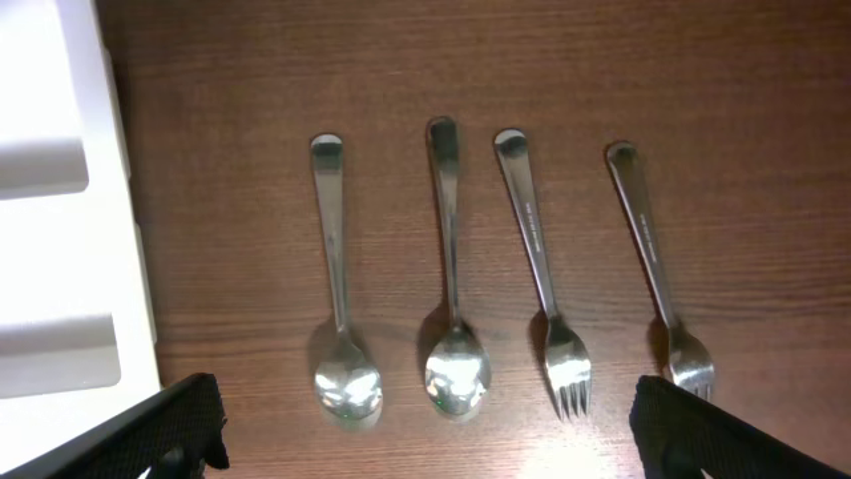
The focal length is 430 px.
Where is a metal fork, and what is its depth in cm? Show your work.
Position in the image: (565, 354)
Edges: (513, 129), (579, 414)
Apparent size = √((579 − 513)² + (414 − 129)²) = 293 px
Real size ≈ 18.8 cm
Distance from the camera = focal length × real size ÷ apparent size = 430 × 18.8 ÷ 293 = 27.6 cm
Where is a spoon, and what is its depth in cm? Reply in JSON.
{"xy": [459, 363], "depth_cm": 26.8}
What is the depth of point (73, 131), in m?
0.259
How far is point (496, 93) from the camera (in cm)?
26.8
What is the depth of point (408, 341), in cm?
27.4
